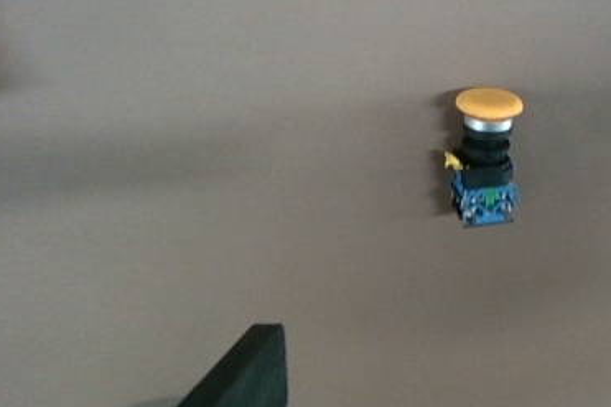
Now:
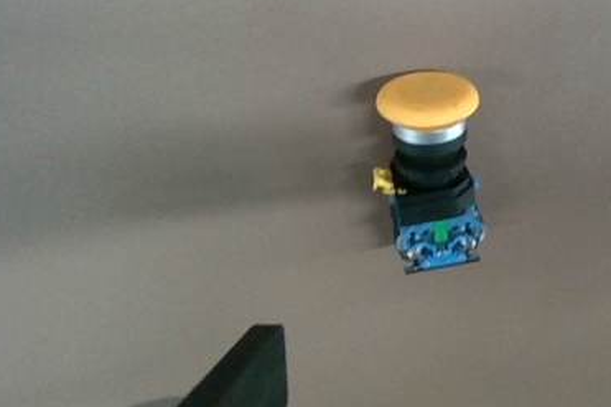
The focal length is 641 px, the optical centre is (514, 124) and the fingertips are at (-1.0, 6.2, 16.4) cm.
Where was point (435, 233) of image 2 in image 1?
[486, 197]
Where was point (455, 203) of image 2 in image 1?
[502, 176]
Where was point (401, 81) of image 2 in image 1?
[470, 92]
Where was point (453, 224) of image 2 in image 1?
[499, 192]
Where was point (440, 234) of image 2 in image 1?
[489, 199]
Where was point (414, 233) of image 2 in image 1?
[472, 196]
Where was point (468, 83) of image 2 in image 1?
[515, 96]
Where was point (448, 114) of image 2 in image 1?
[507, 111]
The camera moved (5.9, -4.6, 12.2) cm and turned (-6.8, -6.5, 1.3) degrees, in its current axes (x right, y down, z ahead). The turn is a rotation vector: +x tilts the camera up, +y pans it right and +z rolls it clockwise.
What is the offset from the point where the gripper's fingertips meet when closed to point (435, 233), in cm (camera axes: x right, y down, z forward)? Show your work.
In image 1: (486, 197)
Lens distortion: small
With the camera's turn undone = (486, 197) rotated by (6.8, 6.5, -1.3) degrees = (560, 120)
Shift in x = 560 − 435 = 125 px
Pixels from centre = 560 − 514 = 46 px
Depth = (focal length × move right − pixels from centre × move ahead) ÷ shift = (641 × 5.9 − 46 × 12.2) ÷ 125 = (3781.9 − 561.2) ÷ 125 = 3220.7 ÷ 125 = 25.8 cm
Right of the camera = (x − centre x) × depth ÷ focal length = (435 − 514) × 25.8 ÷ 641 = -3.2 cm
Down from the camera = (y − centre y) × depth ÷ focal length = (233 − 124) × 25.8 ÷ 641 = 4.4 cm
From the fingertips = (right, down, depth) − fingertips = (-3.2, 4.4, 25.8) − (-1.0, 6.2, 16.4) = (-2.2, -1.8, 9.4) cm
Between the fingers? no
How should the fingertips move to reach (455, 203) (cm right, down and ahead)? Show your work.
In image 1: (502, 176)
Lens distortion: small
With the camera's turn undone = (502, 176) rotated by (6.8, 6.5, -1.3) degrees = (575, 99)
Shift in x = 575 − 455 = 120 px
Pixels from centre = 575 − 514 = 61 px
Depth = (focal length × move right − pixels from centre × move ahead) ÷ shift = (641 × 5.9 − 61 × 12.2) ÷ 120 = (3781.9 − 744.2) ÷ 120 = 3037.7 ÷ 120 = 25.3 cm
Right of the camera = (x − centre x) × depth ÷ focal length = (455 − 514) × 25.3 ÷ 641 = -2.3 cm
Down from the camera = (y − centre y) × depth ÷ focal length = (203 − 124) × 25.3 ÷ 641 = 3.1 cm
From the fingertips = (right, down, depth) − fingertips = (-2.3, 3.1, 25.3) − (-1.0, 6.2, 16.4) = (-1.3, -3.1, 8.9) cm
Between the fingers? no
